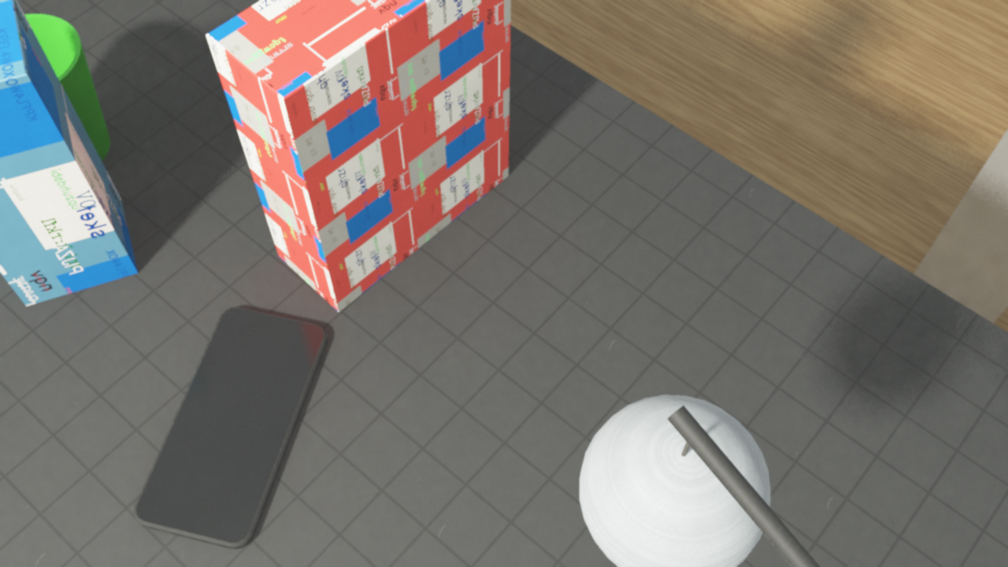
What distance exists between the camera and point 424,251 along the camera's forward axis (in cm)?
70.9

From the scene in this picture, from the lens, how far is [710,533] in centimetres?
33.0

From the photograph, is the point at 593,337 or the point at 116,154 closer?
the point at 593,337

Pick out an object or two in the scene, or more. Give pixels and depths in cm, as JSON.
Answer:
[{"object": "box", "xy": [366, 124], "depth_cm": 57.1}]

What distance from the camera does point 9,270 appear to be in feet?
2.130

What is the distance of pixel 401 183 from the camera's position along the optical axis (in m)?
0.638

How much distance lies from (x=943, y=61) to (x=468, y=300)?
1608mm

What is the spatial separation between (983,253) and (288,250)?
1.207 m

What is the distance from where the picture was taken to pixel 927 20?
6.641ft

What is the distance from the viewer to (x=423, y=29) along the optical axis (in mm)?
554

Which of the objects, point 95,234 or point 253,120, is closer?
point 253,120

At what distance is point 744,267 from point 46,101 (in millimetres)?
451

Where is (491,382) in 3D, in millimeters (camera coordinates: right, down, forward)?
(-8, 64, 657)

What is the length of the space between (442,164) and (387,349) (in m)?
0.126

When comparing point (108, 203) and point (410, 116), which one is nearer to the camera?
point (410, 116)

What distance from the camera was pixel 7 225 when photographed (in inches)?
24.27

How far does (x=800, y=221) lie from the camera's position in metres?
0.725

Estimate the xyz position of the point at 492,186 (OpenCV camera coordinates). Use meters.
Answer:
(-0.008, -0.070, 0.735)
